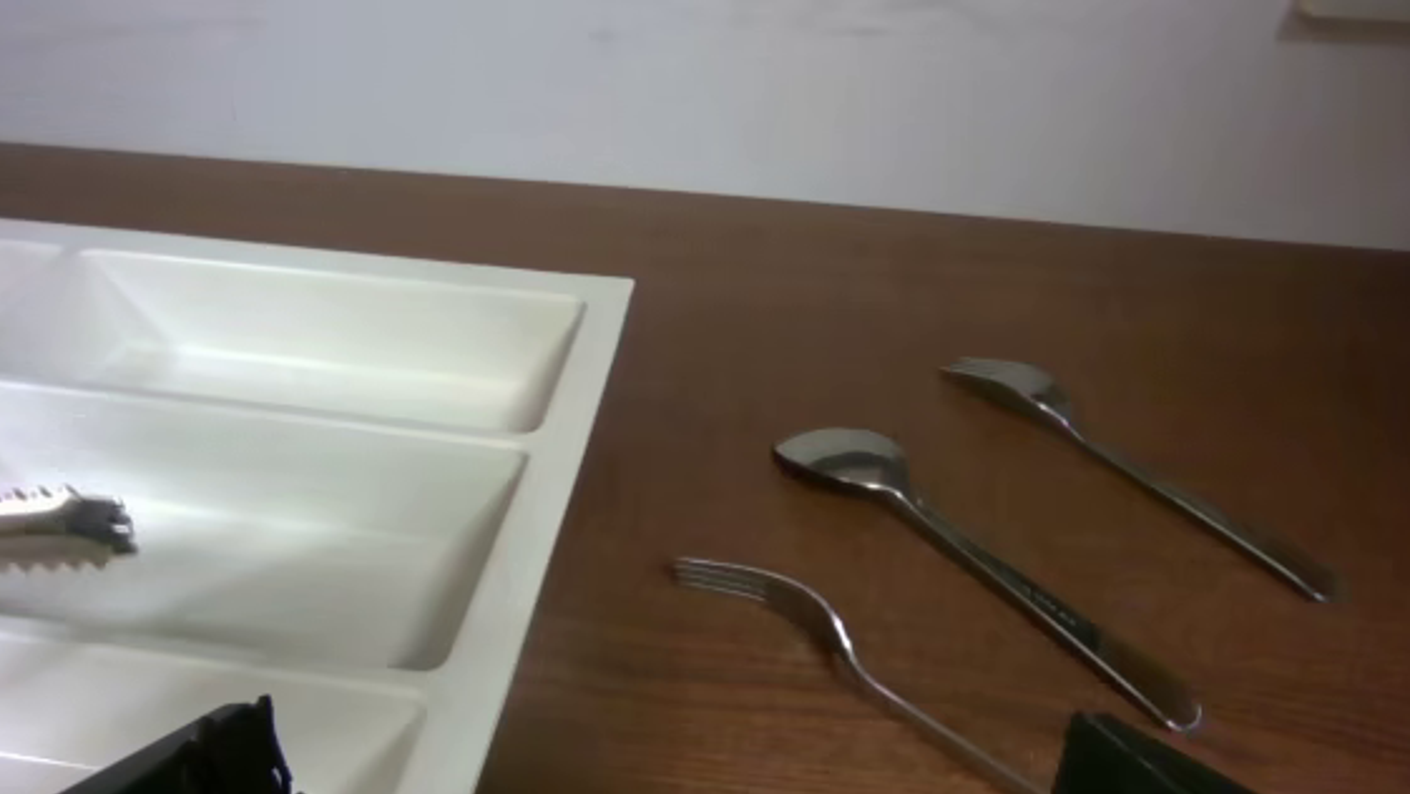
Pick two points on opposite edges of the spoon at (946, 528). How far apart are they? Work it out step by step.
Physical span ≈ 17.7 cm
Edge pixels: (804, 432), (1190, 692)
Apparent span = √((1190 - 804)² + (692 - 432)²) = 465 px
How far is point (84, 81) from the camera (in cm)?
57.4
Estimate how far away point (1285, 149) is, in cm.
53.6
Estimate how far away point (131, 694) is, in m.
0.23
